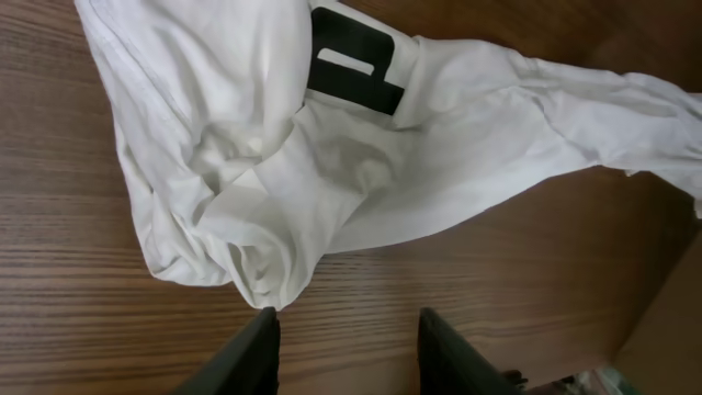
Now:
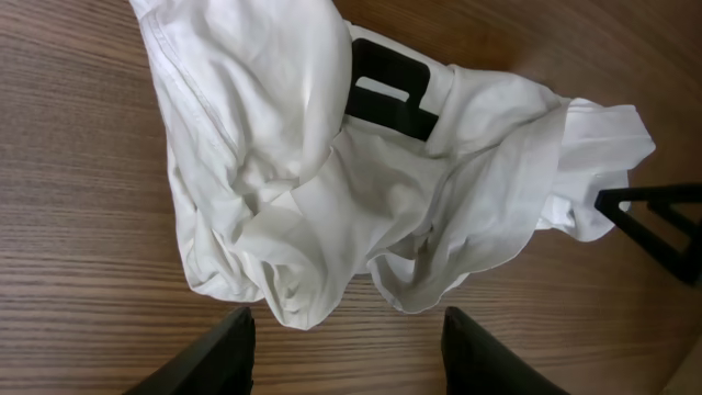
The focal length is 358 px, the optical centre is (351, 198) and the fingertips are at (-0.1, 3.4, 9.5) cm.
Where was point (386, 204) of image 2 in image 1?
[355, 179]
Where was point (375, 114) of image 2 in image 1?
[339, 88]
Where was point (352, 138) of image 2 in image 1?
[316, 113]
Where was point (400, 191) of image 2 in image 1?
[370, 165]
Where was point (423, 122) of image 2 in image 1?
[389, 95]
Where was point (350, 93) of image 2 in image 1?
[312, 66]
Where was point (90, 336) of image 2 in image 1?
[42, 329]
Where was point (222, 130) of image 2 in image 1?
[172, 104]
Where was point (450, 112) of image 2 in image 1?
[416, 84]
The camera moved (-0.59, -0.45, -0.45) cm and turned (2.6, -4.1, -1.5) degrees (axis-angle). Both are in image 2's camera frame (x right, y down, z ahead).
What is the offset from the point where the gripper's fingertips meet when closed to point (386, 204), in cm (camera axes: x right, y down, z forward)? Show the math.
Match in image 1: (355, 179)
Lens distortion: small
Corrected for the turn = (355, 179) rotated by (-2.6, 4.1, 1.5) degrees = (381, 196)
Shift in y = 196 - 204 = -8 px, too small to triangulate
Depth ≈ 24.5 cm
Right of the camera = (x - centre x) · depth / focal length = (386 - 351) · 24.5 / 358 = 2.4 cm
Down from the camera = (y - centre y) · depth / focal length = (204 - 198) · 24.5 / 358 = 0.4 cm
Offset = (right, down, depth) - fingertips = (2.4, 0.4, 24.5) - (-0.1, 3.4, 9.5) = (2.5, -3.0, 15.0) cm
Would the fingertips close on that exact spot? no
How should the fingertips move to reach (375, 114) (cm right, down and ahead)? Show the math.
Match in image 1: (339, 88)
Lens distortion: small
Corrected for the turn = (339, 88) rotated by (-2.6, 4.1, 1.5) degrees = (367, 106)
Shift in x = 367 - 375 = -8 px, too small to triangulate
Depth ≈ 24.2 cm
Right of the camera = (x - centre x) · depth / focal length = (375 - 351) · 24.2 / 358 = 1.6 cm
Down from the camera = (y - centre y) · depth / focal length = (114 - 198) · 24.2 / 358 = -5.7 cm
Offset = (right, down, depth) - fingertips = (1.6, -5.7, 24.2) - (-0.1, 3.4, 9.5) = (1.7, -9.1, 14.7) cm
Would the fingertips close on that exact spot? no
